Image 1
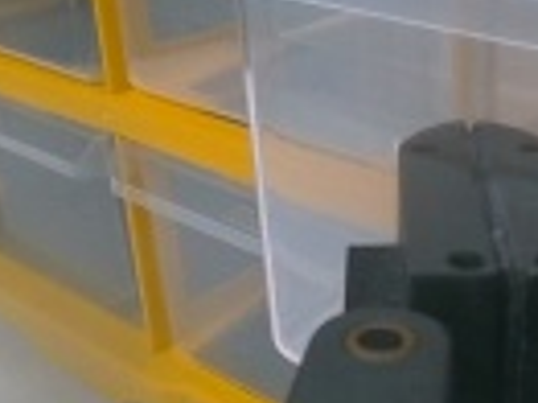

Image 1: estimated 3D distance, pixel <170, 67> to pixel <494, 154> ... 0.160 m
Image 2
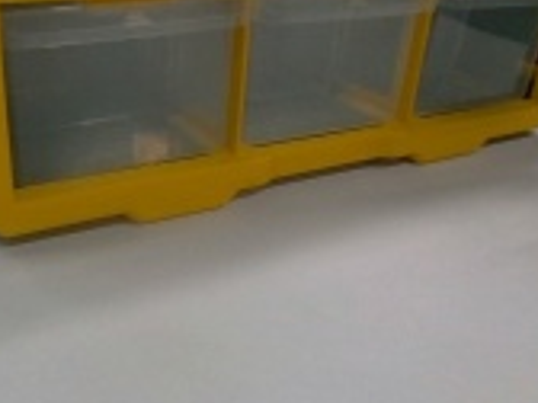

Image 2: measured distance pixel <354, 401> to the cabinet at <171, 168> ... 0.154 m
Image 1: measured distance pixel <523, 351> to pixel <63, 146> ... 0.233 m
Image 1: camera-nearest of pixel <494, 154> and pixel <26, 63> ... Pixel <494, 154>
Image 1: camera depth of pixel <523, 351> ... 0.081 m
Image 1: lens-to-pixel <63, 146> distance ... 0.294 m
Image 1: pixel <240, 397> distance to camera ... 0.295 m
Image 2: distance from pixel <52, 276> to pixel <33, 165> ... 0.055 m
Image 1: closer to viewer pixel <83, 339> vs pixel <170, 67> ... Pixel <170, 67>
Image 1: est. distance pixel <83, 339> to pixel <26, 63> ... 0.099 m
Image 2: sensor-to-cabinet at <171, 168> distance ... 0.346 m
